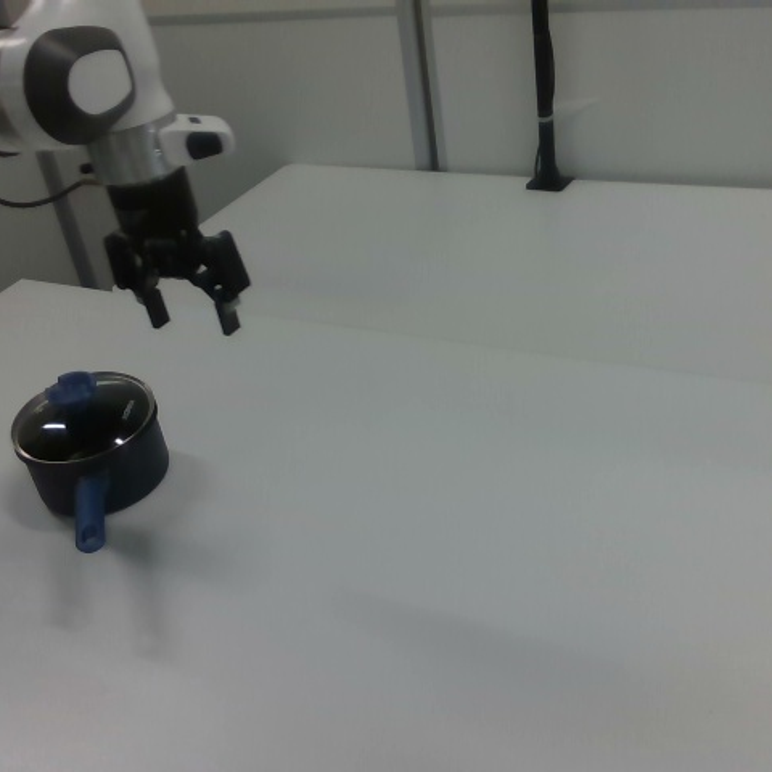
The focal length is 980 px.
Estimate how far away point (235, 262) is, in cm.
93.1
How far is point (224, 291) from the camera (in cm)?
93.3
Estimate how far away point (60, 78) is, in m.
0.748
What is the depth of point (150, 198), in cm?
88.9
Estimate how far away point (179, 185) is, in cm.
90.3
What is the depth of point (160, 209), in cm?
89.6
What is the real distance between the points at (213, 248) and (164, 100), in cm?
13.7
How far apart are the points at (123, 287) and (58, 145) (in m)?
0.231
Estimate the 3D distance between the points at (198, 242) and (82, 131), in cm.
17.0
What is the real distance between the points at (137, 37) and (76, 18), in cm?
6.2
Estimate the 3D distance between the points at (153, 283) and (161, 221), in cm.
11.6
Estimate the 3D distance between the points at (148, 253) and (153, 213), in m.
0.058
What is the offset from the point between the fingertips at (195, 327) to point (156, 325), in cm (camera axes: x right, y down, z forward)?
-4.2, -0.2, 1.2
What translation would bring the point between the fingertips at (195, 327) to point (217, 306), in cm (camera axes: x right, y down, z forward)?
3.2, -1.7, -4.7
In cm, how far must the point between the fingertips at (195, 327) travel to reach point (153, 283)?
6.3
